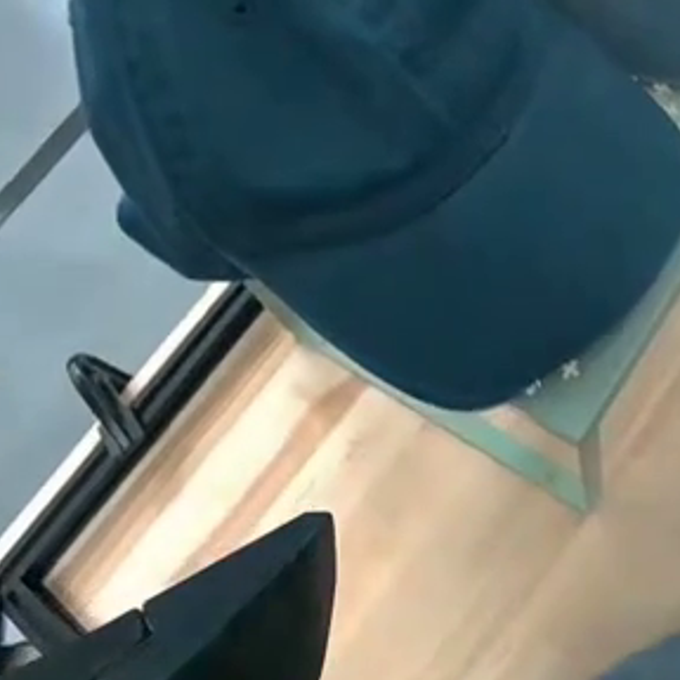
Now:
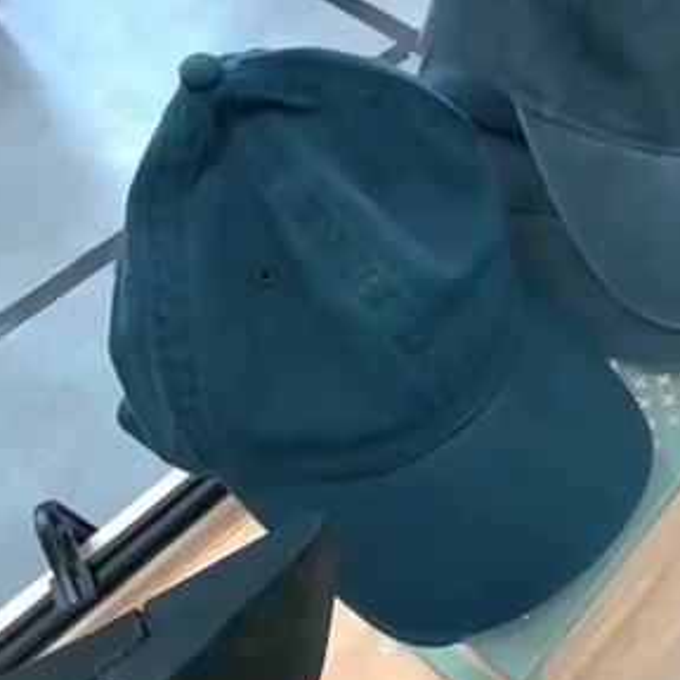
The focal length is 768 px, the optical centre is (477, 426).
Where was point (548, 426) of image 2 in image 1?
[579, 148]
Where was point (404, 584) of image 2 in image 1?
[447, 341]
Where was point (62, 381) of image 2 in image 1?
[74, 259]
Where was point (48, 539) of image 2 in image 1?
[87, 390]
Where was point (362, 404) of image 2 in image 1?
[370, 144]
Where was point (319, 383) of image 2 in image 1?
[320, 126]
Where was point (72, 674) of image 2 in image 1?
on the gripper
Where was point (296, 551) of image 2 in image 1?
on the gripper
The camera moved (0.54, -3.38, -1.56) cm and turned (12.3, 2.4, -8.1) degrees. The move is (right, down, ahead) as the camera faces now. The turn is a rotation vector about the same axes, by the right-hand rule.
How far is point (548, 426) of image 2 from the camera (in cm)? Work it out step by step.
Match in image 1: (579, 148)
Lens distortion: small
Corrected for the turn = (579, 148) rotated by (-12.3, -2.4, 8.1) degrees = (567, 338)
Disparity in y = 338 − 426 = -88 px
Pixels from centre = 338 − 426 = -88 px
Depth = (focal length × move down − pixels from centre × move ahead) / disparity = (768 × (-3.38) − (-88) × (-1.56)) / (-88) = (-2595.84 − 137.28) / (-88) = -2733.12 / (-88) = 31.1 cm
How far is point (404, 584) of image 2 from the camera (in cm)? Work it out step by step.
Match in image 1: (447, 341)
Lens distortion: small
Corrected for the turn = (447, 341) rotated by (-12.3, -2.4, 8.1) degrees = (415, 500)
Disparity in y = 500 − 584 = -84 px
Pixels from centre = 500 − 426 = 74 px
Depth = (focal length × move down − pixels from centre × move ahead) / disparity = (768 × (-3.38) − 74 × (-1.56)) / (-84) = (-2595.84 − (-115.44)) / (-84) = -2480.4 / (-84) = 29.5 cm
